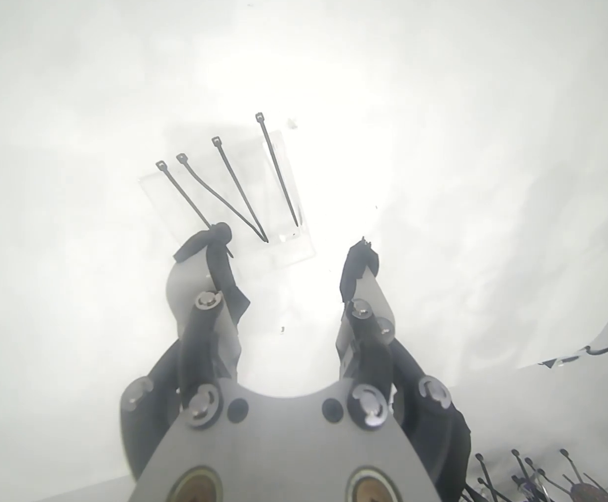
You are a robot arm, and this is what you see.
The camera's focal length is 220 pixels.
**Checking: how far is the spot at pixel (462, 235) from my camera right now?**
It's 0.254 meters away.

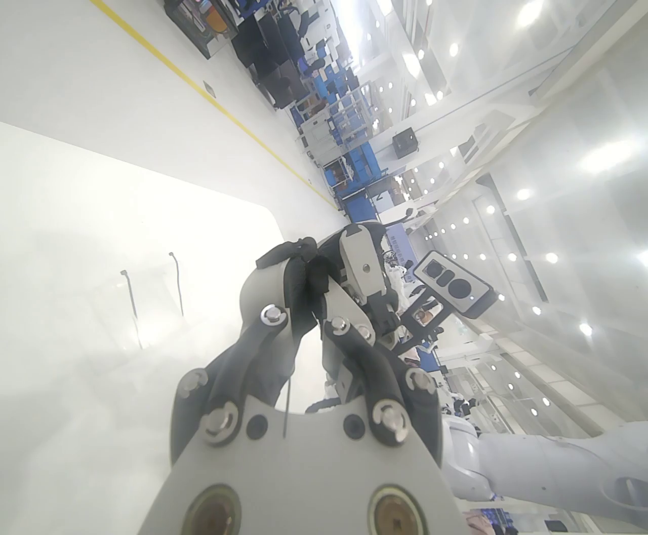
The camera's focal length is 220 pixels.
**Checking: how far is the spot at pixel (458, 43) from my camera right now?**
It's 4.235 meters away.

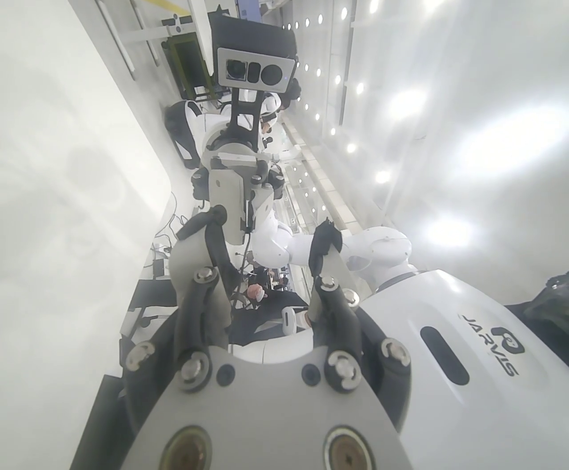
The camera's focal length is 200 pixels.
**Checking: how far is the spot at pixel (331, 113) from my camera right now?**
It's 5.716 meters away.

